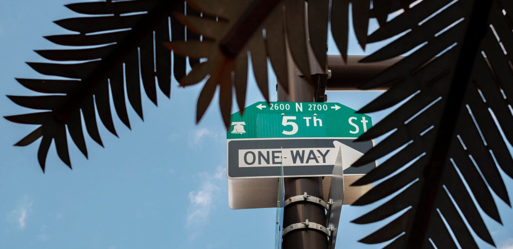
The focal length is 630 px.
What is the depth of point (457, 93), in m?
1.932
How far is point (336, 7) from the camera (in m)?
1.736
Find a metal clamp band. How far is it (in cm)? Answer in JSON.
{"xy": [307, 227], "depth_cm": 354.9}
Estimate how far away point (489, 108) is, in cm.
195.6
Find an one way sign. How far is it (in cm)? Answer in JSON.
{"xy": [293, 157], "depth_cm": 391.9}
